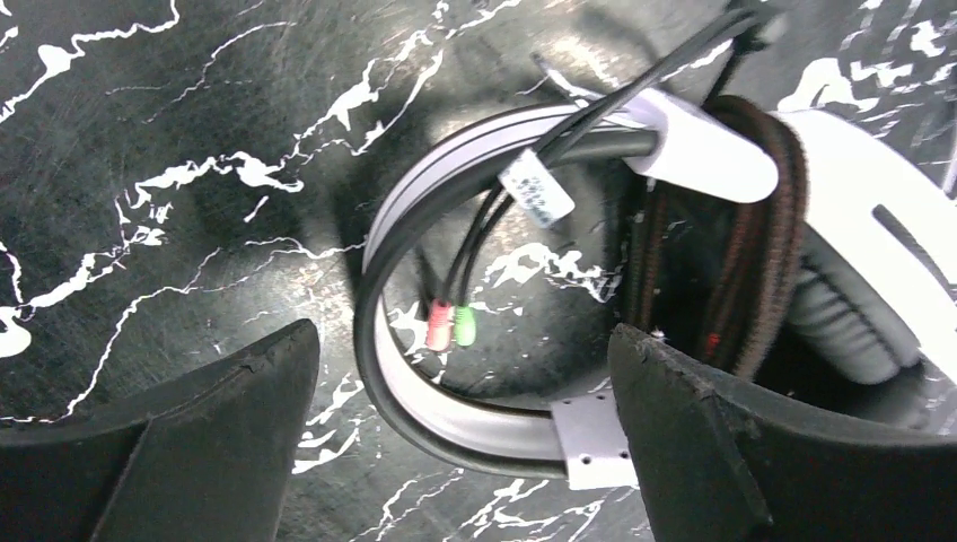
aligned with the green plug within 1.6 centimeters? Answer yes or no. No
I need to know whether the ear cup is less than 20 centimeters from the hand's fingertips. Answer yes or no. Yes
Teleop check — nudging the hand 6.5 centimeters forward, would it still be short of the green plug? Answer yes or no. No
